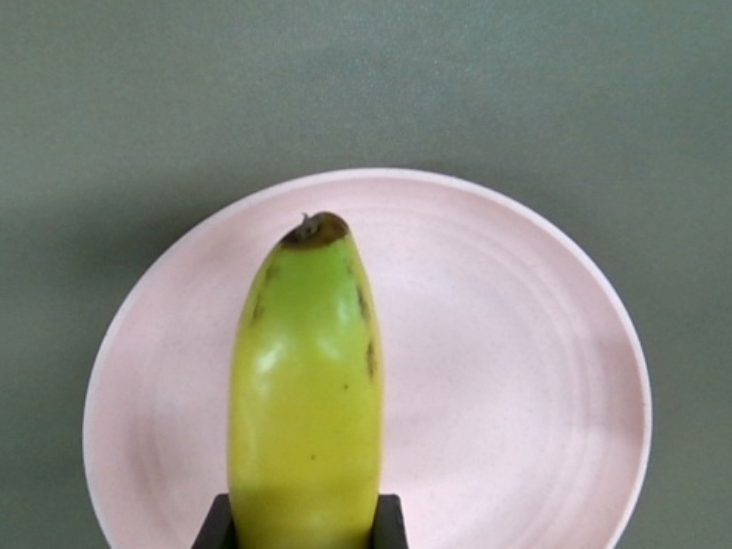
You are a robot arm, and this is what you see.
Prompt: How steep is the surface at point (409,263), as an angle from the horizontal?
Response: 11 degrees

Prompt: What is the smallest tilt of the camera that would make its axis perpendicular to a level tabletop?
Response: 13 degrees

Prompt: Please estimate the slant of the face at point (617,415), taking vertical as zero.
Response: 57 degrees

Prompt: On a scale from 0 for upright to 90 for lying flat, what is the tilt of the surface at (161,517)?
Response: 66 degrees

